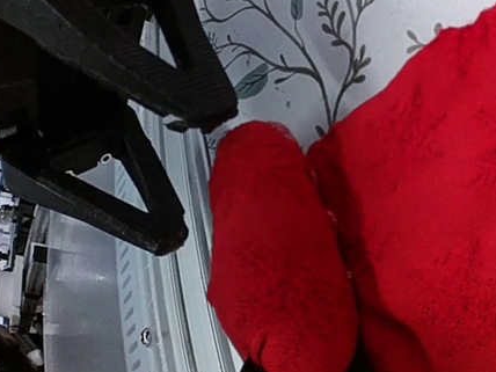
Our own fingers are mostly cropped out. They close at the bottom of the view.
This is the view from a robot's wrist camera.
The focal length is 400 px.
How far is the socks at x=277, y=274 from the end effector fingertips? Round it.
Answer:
3 cm
